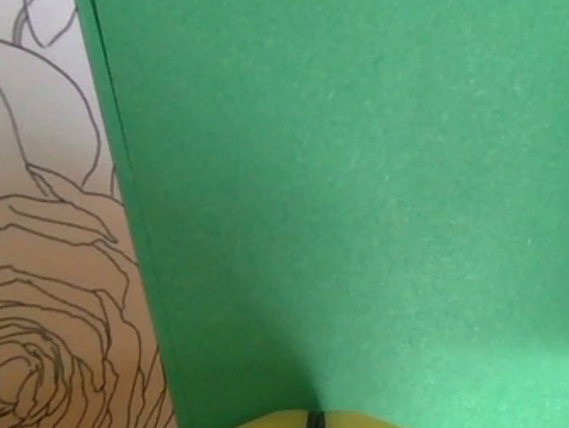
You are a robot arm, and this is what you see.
I want to know how far the spot at (24, 315) is from the camera.
a) 0.108 meters b) 0.047 meters c) 0.071 meters
c
Which is nearer to the camera, would you say: the spot at (301, 116) or the spot at (556, 56)?
a) the spot at (301, 116) b) the spot at (556, 56)
a
Now determine: the spot at (226, 328) or the spot at (525, 277), which is farther from the camera?
a) the spot at (226, 328) b) the spot at (525, 277)
b
